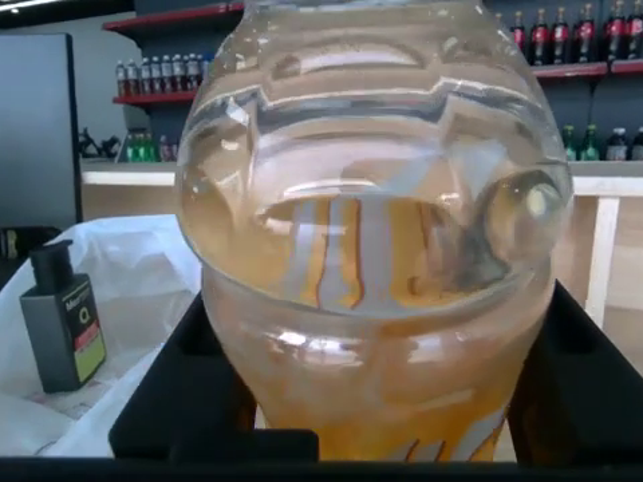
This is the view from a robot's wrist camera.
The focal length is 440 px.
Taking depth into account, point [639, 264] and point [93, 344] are 25 inches apart.
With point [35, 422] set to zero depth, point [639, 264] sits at 4 inches.
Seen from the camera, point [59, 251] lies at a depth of 17 inches.
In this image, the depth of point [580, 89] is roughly 68 inches.
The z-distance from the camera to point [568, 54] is 63 inches.
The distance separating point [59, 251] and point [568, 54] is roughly 71 inches.
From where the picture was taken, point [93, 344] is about 19 inches away.
